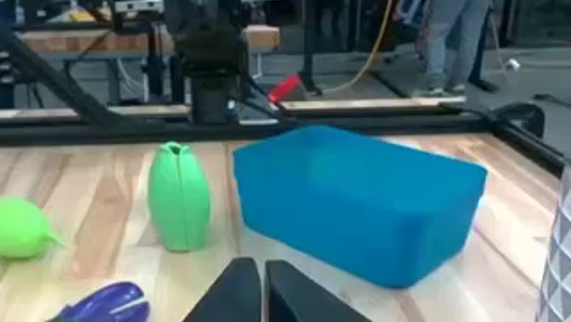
Query: lateral offset of the tupperware from the gripper fingers? (Unit: inches) Tell me briefly.
Result: 3.5 inches to the right, approximately.
Query: Along the gripper's forward direction, how far do the fingertips have left to the tupperware? (Unit: inches) Tell me briefly.
Result: About 11.8 inches, forward only.
